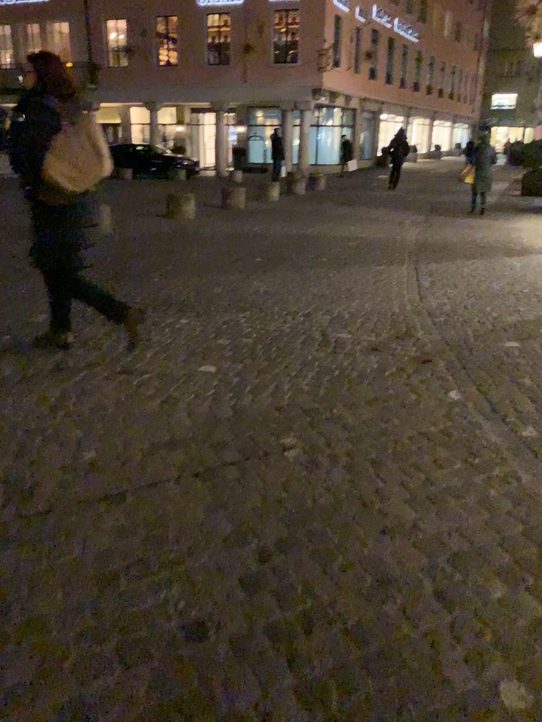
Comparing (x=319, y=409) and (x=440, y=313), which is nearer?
(x=319, y=409)

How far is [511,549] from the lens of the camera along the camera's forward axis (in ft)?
6.31

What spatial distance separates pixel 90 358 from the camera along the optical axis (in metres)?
3.60

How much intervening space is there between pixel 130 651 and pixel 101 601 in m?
0.22

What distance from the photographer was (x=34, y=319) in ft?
14.4

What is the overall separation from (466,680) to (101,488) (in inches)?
55.3

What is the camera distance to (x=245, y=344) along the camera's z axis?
388cm

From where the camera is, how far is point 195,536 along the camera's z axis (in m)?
1.99

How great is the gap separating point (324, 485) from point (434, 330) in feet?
7.48

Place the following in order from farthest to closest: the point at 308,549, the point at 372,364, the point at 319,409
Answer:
1. the point at 372,364
2. the point at 319,409
3. the point at 308,549

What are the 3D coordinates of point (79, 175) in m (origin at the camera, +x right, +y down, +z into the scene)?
(-0.98, -0.91, 3.07)

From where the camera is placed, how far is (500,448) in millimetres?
2586

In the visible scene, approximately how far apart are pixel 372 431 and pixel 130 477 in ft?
3.57

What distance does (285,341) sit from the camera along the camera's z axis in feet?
13.0

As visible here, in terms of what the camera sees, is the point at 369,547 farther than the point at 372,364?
No

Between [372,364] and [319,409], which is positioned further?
[372,364]

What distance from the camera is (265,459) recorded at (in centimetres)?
248

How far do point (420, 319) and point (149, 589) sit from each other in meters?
3.28

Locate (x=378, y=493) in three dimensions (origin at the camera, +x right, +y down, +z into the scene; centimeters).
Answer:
(40, 52, 223)

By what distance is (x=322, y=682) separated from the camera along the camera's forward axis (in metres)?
1.44

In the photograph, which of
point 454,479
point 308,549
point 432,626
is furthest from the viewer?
point 454,479

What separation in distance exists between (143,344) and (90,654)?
2.50 meters

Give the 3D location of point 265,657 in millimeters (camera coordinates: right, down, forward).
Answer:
(-11, 770, 1515)
